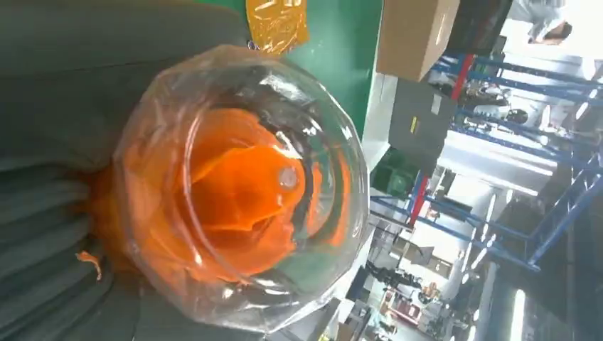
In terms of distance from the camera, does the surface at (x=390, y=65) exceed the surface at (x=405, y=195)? no
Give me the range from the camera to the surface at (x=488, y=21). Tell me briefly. Approximately 1.45 metres.
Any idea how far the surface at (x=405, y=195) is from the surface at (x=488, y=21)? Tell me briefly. Roughly 1.33 metres.
